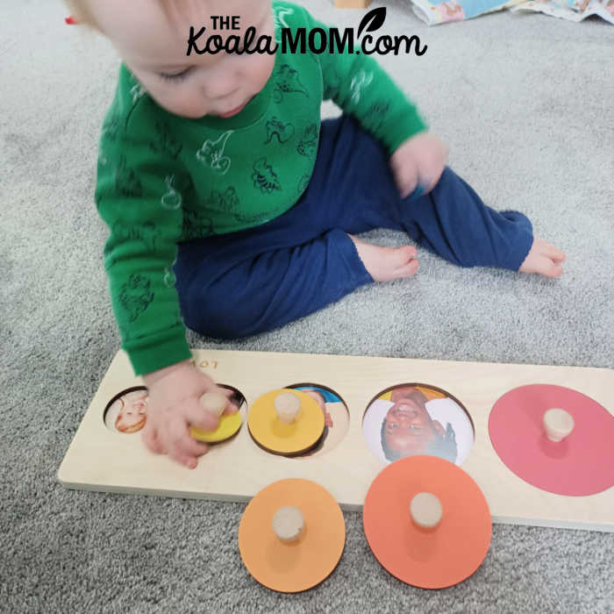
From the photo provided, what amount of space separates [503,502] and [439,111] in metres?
0.77

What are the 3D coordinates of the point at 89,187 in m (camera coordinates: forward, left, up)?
(0.92, 0.36, 0.20)

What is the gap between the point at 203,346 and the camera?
67cm

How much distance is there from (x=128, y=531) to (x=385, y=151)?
52 cm

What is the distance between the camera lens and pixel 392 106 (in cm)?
66

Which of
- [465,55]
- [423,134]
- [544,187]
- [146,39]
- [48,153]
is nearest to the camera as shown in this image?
[146,39]

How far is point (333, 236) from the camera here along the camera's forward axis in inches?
27.7

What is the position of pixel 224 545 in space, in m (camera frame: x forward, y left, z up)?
(0.50, 0.07, -0.22)

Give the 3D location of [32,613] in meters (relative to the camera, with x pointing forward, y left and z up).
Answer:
(0.47, 0.24, -0.26)

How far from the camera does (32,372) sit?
0.66 meters

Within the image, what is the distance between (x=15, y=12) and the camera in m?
1.59

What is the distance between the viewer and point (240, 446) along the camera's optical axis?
54cm

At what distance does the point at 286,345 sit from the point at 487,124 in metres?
0.61

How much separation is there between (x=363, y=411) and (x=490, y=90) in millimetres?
807

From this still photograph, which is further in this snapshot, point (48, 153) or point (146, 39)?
point (48, 153)

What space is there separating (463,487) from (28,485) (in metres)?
0.43

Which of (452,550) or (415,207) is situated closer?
(452,550)

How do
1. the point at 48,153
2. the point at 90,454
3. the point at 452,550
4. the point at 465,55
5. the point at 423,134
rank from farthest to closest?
the point at 465,55, the point at 48,153, the point at 423,134, the point at 90,454, the point at 452,550

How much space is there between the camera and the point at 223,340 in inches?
26.6

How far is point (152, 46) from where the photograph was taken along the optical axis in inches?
15.5

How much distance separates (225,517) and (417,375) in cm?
24

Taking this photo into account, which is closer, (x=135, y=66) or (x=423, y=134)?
(x=135, y=66)

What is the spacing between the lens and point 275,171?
630 millimetres
